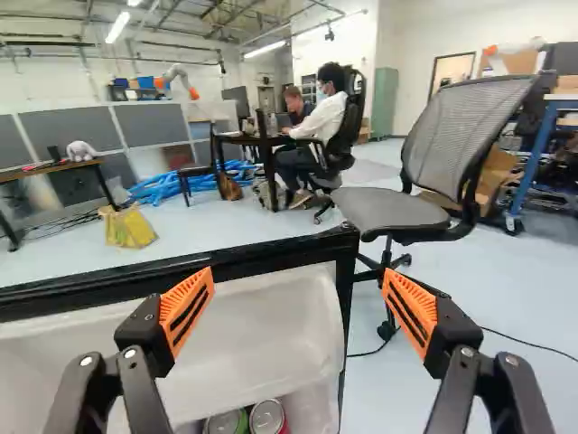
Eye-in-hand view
Input: How far away from the viewer does pixel 317,40 sit in metres? Roughly is fine. Tell me briefly.
Output: 5.9 m.
Input: depth of pixel 205,92 relative to pixel 135,254, how much more
Give it in metres. Roughly is fine. Tell me briefly.
Output: 5.4 m farther.
Input: Compute the norm of the vector from pixel 135,254 to pixel 487,259. Give it in metres. Roughly is fine. Tell me briefly.
Output: 2.7 m
Input: Under 2 m from the camera, pixel 487,259?
Output: yes
Input: is pixel 377,29 behind pixel 203,195 depth-wise
Output: yes
Input: From this vantage point, how far off is pixel 384,104 in metres? Roughly is fine. Answer in a sentence.
Output: That's 5.9 m.
Input: What is the Euclidean distance between pixel 317,40 and pixel 384,104 in metres? Roughly is fine. Answer in a sentence.
Output: The distance is about 2.6 m.
